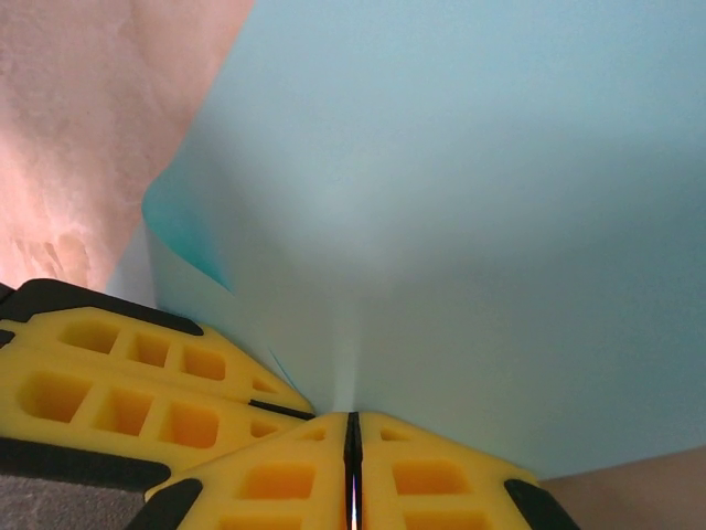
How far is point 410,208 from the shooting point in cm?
7.3

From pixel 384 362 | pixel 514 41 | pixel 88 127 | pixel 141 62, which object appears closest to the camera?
pixel 514 41

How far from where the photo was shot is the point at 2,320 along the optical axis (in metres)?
0.084

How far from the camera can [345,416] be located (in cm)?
8.6

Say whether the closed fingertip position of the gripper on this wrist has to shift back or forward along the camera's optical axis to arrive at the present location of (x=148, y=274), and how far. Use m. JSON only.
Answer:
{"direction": "forward", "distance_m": 0.040}

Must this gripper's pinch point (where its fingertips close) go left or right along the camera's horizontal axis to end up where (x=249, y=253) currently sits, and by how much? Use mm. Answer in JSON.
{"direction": "left", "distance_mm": 25}

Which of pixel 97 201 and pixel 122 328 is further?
pixel 97 201

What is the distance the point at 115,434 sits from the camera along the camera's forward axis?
7.2 cm

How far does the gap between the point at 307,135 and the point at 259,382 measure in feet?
0.187

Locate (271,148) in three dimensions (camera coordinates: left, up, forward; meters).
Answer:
(0.017, 0.025, 0.089)

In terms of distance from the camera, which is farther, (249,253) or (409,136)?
(249,253)

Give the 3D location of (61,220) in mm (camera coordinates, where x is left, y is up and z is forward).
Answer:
(111, 19, 163)

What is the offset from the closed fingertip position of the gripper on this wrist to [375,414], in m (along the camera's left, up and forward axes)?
(-0.004, 0.006, -0.007)

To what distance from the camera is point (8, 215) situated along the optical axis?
0.198 m

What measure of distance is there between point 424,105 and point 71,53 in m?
0.119

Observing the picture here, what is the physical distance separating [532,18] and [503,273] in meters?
0.035

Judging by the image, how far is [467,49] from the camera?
0.202ft

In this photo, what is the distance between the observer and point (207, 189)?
0.105m

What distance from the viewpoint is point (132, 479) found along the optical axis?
0.066m

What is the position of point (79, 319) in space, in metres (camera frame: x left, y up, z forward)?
(0.059, -0.011, 0.094)

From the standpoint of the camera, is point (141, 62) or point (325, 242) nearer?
point (325, 242)

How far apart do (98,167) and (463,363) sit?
0.412 ft

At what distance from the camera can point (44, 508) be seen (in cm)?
6.2

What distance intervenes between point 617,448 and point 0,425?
0.303 ft

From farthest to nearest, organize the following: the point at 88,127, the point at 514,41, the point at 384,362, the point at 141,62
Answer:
1. the point at 88,127
2. the point at 141,62
3. the point at 384,362
4. the point at 514,41

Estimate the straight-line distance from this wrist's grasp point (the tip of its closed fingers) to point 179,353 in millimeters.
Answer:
43

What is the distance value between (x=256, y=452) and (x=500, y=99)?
67 millimetres
